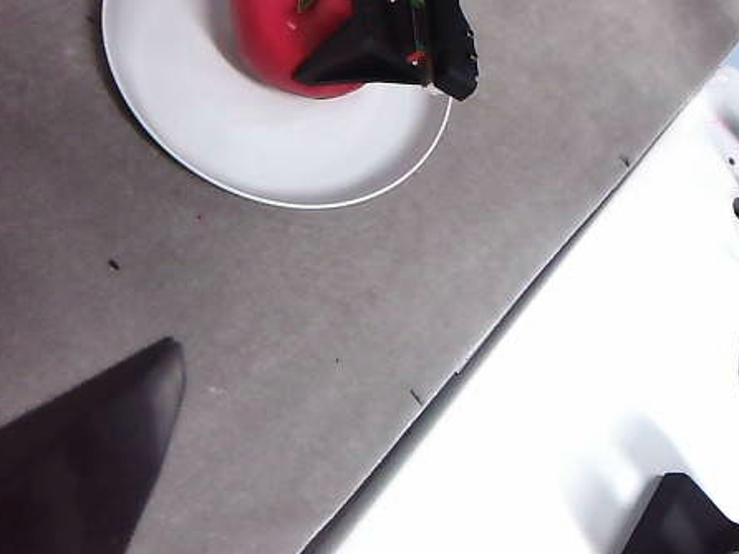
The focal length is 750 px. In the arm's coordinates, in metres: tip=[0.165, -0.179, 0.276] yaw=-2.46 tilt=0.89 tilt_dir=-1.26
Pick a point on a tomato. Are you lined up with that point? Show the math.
Tomato: at (295, 24)
Where the gripper would land, going straight down: (225, 474)
Error right in the picture: about -0.004 m
Error up in the picture: about 0.198 m
Picture right, in the arm's axes = (cos(yaw), sin(yaw)) = (cos(-2.46), sin(-2.46)) = (-0.777, -0.630)
Picture up, in the arm's axes = (-sin(yaw), cos(yaw)) = (0.630, -0.777)
Move = error right * picture right + error up * picture up = -0.004 * (-0.777, -0.630) + 0.198 * (0.630, -0.777) = (0.128, -0.151) m
Goal = tip + move = (0.165, -0.179) + (0.128, -0.151) = (0.293, -0.330) m
Length of the move = sqrt(0.128^2 + (-0.151)^2) = 0.198 m
Lined up (within 0.02 m)? 0.198 >= 0.02, so no
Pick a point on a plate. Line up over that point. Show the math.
Plate: at (222, 141)
Where the gripper would land, going straight down: (225, 474)
Error right in the picture: about -0.025 m
Error up in the picture: about 0.154 m
Picture right, in the arm's axes = (cos(yaw), sin(yaw)) = (cos(-2.46), sin(-2.46)) = (-0.777, -0.630)
Picture up, in the arm's axes = (-sin(yaw), cos(yaw)) = (0.630, -0.777)
Move = error right * picture right + error up * picture up = -0.025 * (-0.777, -0.630) + 0.154 * (0.630, -0.777) = (0.116, -0.104) m
Goal = tip + move = (0.165, -0.179) + (0.116, -0.104) = (0.281, -0.283) m
Length of the move = sqrt(0.116^2 + (-0.104)^2) = 0.156 m
Lined up already (within 0.02 m)? 0.156 >= 0.02, so no
